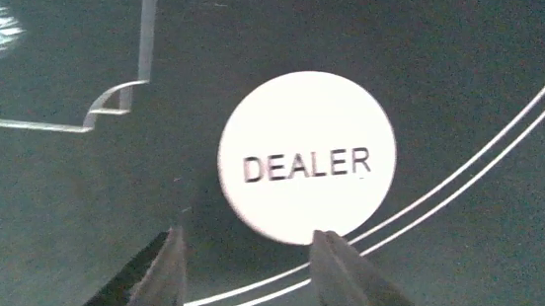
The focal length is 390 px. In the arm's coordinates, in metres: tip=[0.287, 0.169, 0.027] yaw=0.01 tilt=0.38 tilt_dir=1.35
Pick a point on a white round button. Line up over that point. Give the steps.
White round button: at (307, 147)
Where the gripper would land: (243, 230)
Error right in the image ≈ 0.018 m
Error up in the image ≈ 0.024 m
Image right, in the arm's axes = (cos(yaw), sin(yaw)) = (cos(0.01), sin(0.01)) = (1.000, 0.010)
Image up, in the arm's axes = (-sin(yaw), cos(yaw)) = (-0.010, 1.000)
Move = error right × image right + error up × image up = 0.018 × (1.000, 0.010) + 0.024 × (-0.010, 1.000) = (0.018, 0.024) m
Target = tip + move = (0.287, 0.169) + (0.018, 0.024) = (0.305, 0.193) m
Distance to move = √(0.018² + 0.024²) = 0.030 m
Lined up already (within 0.02 m)? 0.030 ≥ 0.02, so no
